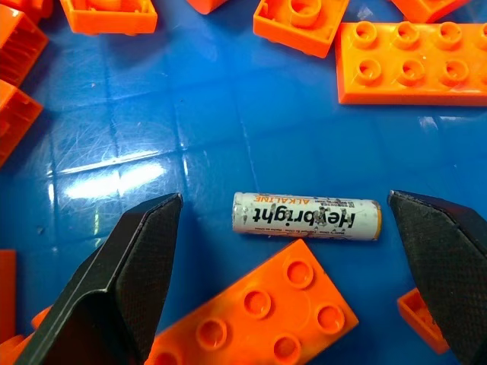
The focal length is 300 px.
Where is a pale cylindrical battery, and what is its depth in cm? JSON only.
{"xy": [271, 214], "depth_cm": 9.8}
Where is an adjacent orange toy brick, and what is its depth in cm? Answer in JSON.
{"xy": [405, 62], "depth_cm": 10.9}
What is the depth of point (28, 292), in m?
0.100
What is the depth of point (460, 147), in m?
0.114
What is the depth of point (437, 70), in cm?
11.1
